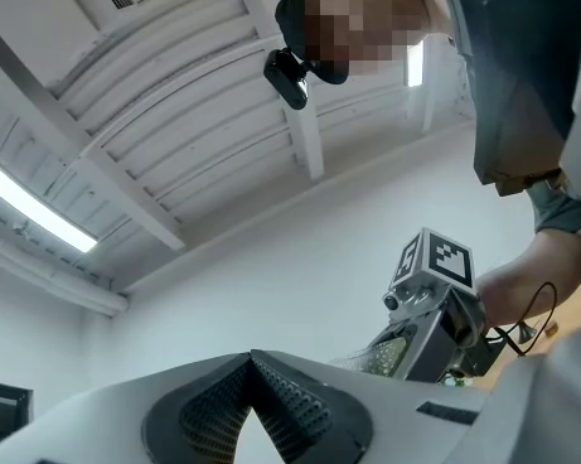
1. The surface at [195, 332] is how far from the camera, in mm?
1303 millimeters.
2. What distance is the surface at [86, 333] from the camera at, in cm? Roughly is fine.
114 centimeters.
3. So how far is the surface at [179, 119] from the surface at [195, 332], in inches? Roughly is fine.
65 inches.
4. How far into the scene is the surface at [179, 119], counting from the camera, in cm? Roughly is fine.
106 centimeters.
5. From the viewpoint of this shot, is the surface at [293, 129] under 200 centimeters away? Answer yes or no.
Yes.
